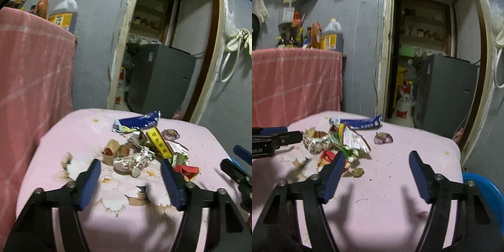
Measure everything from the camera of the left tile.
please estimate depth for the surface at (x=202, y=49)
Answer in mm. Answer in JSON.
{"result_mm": 853}
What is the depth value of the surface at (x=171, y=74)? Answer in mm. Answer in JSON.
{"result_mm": 984}
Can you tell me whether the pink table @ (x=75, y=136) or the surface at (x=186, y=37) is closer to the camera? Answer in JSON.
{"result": "pink table @ (x=75, y=136)"}
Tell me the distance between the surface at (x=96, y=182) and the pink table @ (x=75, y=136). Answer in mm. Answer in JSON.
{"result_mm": 137}
